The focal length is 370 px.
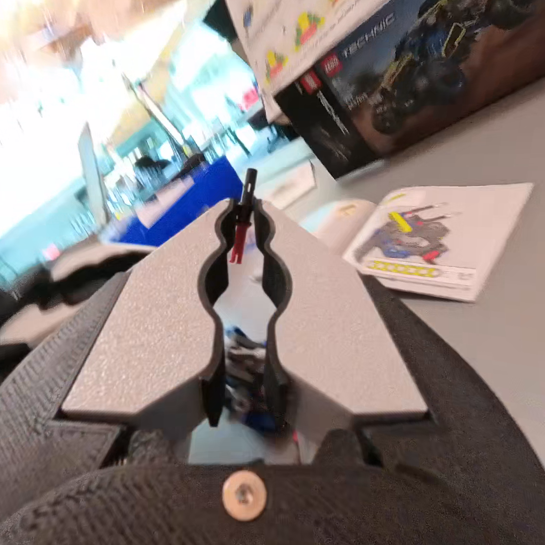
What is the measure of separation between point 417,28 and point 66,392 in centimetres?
42.0

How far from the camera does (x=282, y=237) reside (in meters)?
0.11

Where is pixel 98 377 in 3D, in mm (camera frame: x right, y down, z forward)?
(-33, 19, 69)

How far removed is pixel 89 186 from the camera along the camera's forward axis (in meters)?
1.57

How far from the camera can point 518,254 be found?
0.730 feet

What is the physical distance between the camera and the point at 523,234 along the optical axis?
23.0cm

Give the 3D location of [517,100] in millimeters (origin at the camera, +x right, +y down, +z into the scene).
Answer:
(224, -162, 350)

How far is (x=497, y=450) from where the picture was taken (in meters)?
0.07

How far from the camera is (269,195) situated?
26.28 inches

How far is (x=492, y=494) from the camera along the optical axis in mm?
60

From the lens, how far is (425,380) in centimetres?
7.4

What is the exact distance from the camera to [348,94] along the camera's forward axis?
40.9 centimetres

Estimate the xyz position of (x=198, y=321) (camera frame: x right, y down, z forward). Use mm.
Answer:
(-17, 10, 81)
